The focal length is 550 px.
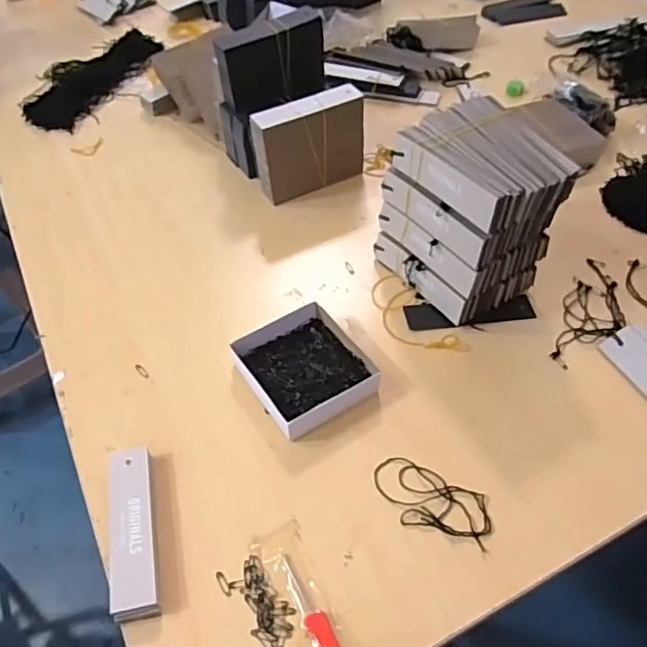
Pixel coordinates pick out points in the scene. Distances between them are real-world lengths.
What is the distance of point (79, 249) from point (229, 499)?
0.364 metres

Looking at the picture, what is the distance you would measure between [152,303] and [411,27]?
60.0cm

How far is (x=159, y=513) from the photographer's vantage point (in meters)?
0.419

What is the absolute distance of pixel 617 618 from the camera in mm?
946

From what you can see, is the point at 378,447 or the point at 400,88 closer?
the point at 378,447

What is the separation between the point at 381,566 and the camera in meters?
0.395

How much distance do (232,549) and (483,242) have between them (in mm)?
315

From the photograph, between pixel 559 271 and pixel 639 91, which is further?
pixel 639 91

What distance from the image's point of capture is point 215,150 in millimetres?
743

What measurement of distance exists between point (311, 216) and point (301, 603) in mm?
426

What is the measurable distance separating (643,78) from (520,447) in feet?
2.084

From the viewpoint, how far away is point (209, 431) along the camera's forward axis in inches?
18.63

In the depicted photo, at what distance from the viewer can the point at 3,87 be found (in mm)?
855

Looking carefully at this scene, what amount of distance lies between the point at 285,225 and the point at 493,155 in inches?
9.92

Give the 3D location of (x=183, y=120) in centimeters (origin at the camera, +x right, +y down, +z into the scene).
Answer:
(-19.8, -28.4, 78.7)

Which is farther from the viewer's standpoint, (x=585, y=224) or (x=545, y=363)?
(x=585, y=224)

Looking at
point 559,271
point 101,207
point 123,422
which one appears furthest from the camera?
point 101,207

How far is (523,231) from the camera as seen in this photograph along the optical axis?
0.491 metres

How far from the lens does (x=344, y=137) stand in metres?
0.656

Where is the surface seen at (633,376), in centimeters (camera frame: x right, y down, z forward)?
(27.2, 4.8, 49.5)

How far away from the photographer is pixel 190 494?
0.432m

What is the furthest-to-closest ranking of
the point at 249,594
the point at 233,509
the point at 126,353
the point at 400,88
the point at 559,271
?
the point at 400,88, the point at 559,271, the point at 126,353, the point at 233,509, the point at 249,594

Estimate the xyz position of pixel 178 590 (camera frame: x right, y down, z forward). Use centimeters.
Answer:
(-10.5, 19.3, 38.3)
